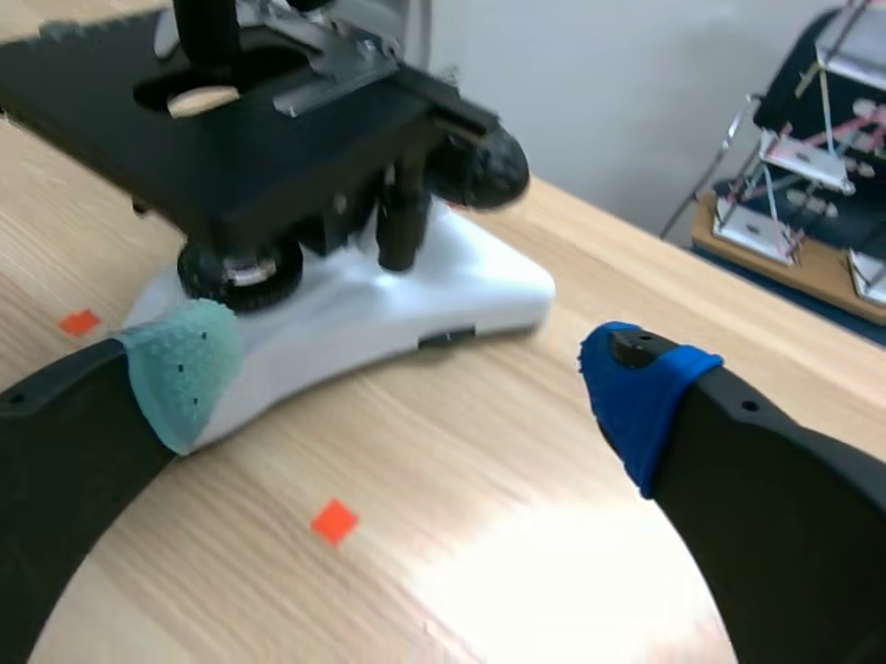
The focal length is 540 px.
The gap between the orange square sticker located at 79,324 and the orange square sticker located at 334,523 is 20 centimeters.
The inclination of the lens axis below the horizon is 48 degrees.
